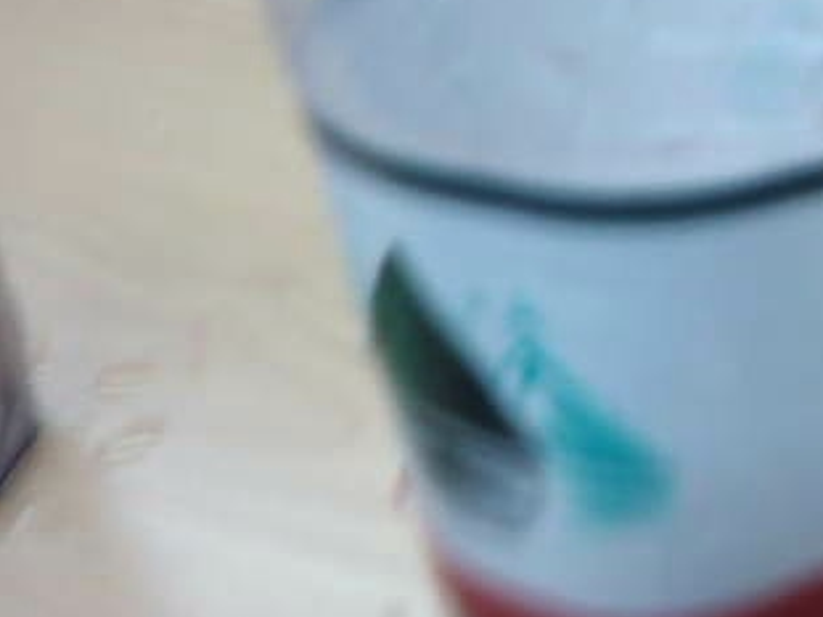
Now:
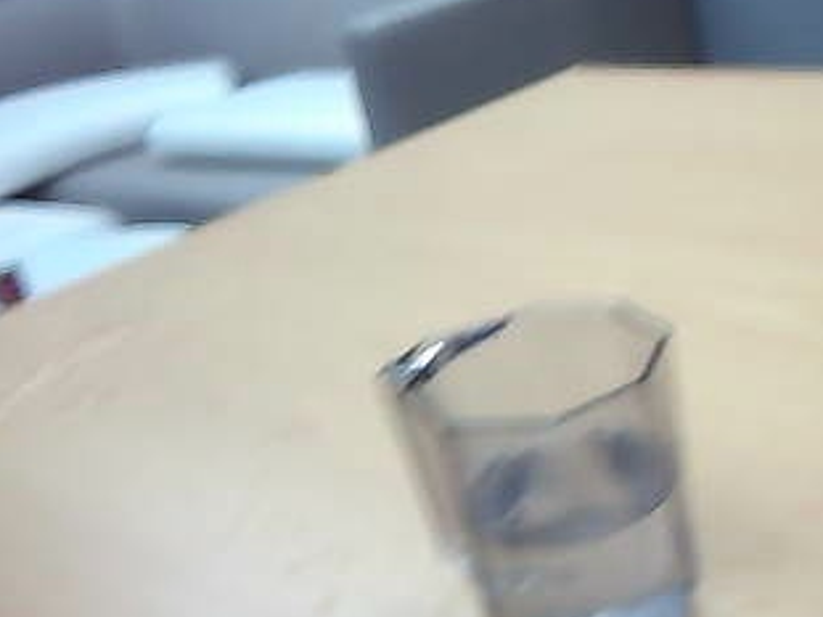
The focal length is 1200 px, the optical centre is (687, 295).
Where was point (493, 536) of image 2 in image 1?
out of view
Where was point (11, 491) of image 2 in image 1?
out of view
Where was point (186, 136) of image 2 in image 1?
out of view
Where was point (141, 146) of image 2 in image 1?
out of view
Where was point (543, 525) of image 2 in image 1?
out of view
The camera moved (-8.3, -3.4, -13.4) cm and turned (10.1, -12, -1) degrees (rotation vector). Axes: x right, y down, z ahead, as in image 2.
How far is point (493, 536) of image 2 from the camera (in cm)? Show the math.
Match in image 1: out of view, so can't triangulate
Depth by eye ~ 35.7 cm
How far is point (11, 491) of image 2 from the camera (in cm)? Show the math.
Match in image 1: out of view, so can't triangulate
Depth by eye ~ 56.8 cm
